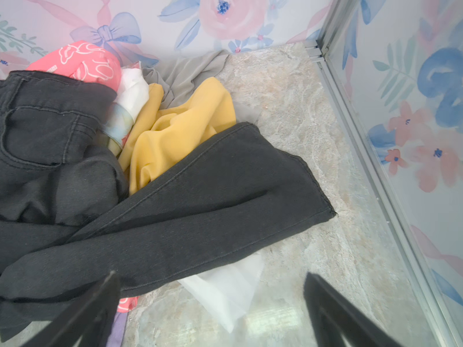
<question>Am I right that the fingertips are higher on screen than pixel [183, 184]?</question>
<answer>no</answer>
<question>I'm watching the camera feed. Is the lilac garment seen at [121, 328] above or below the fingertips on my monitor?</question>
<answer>below</answer>
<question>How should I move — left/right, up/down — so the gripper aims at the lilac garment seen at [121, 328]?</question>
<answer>left by 13.4 cm; down by 24.1 cm</answer>
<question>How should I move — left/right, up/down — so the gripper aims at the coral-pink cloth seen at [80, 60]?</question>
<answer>left by 18.3 cm; up by 9.7 cm</answer>
